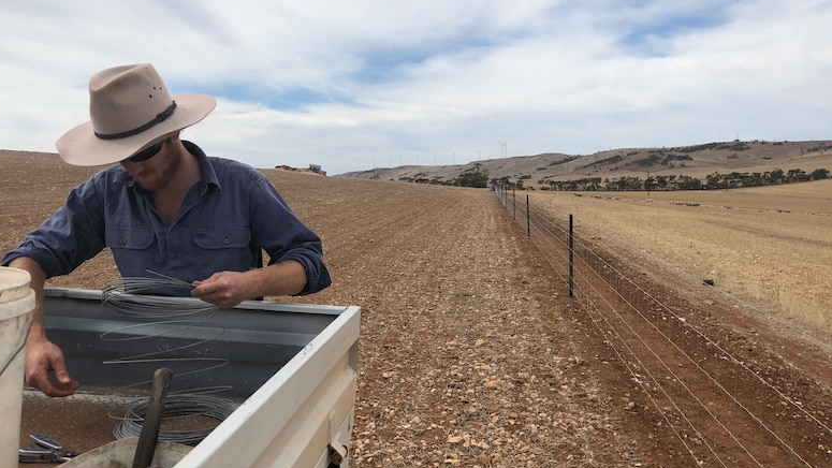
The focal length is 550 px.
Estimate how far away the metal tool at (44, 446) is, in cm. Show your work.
Opposite edges: (18, 453), (77, 454)
True size across the view ~ 23.8 cm
Size in pixels = sqrt((77 - 18)**2 + (454 - 453)**2) = 59 px
Distance = focal length * true size / size in pixels = 550 * 23.8 / 59 = 221.9 cm
